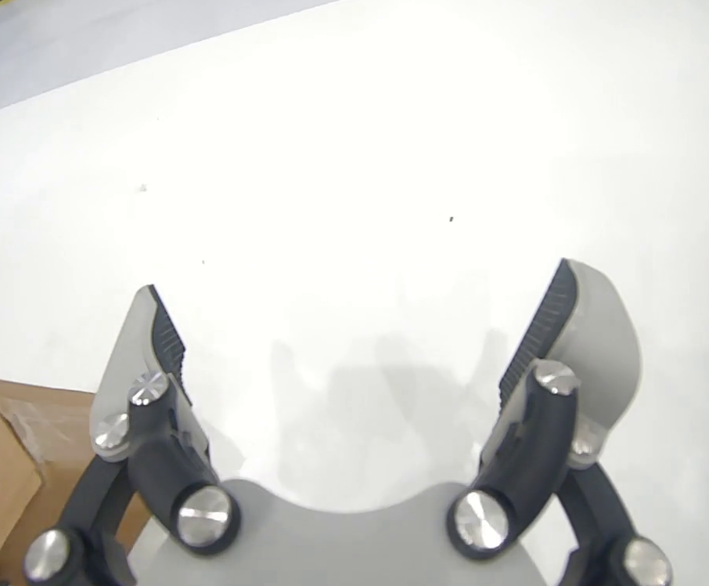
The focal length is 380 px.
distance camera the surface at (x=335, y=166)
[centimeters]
About 26.5 cm.
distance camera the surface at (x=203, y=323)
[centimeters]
About 24.4 cm.
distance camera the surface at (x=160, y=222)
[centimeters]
About 28.6 cm.
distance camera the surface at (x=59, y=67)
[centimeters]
About 182.9 cm.
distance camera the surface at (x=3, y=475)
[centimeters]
About 14.5 cm.
